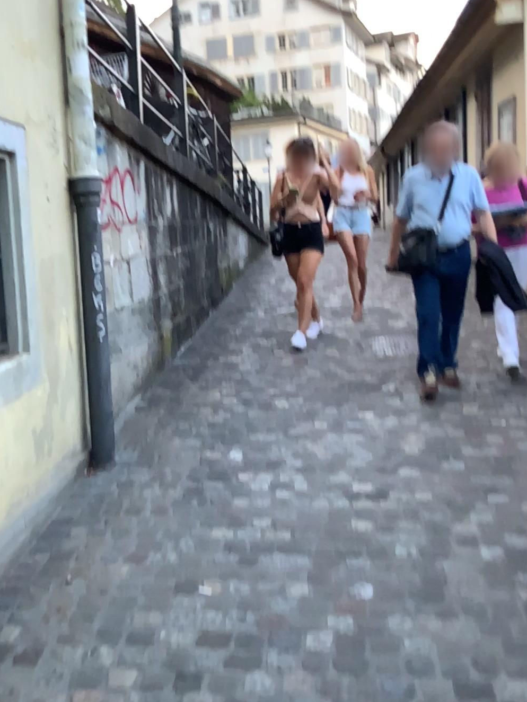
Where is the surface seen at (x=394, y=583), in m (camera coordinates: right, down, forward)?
(0.42, 0.75, 2.79)

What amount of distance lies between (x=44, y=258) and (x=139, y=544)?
50.5 inches

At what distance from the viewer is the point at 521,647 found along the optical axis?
2.43 m

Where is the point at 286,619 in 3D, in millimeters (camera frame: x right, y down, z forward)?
(69, 807, 2591)

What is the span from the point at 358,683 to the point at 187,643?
0.51 metres

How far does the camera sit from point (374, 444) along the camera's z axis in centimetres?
411

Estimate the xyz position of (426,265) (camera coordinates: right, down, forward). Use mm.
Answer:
(945, -497, 4938)

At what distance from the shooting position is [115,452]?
13.5 ft

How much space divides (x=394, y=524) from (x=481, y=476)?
2.12 ft

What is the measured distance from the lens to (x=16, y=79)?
321 centimetres

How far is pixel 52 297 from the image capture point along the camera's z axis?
362cm

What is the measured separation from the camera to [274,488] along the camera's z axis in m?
3.60

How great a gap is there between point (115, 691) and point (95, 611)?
0.42m

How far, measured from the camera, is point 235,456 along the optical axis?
399 centimetres

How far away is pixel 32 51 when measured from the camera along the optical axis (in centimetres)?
337

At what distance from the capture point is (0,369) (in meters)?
3.01

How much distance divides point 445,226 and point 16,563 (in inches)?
124
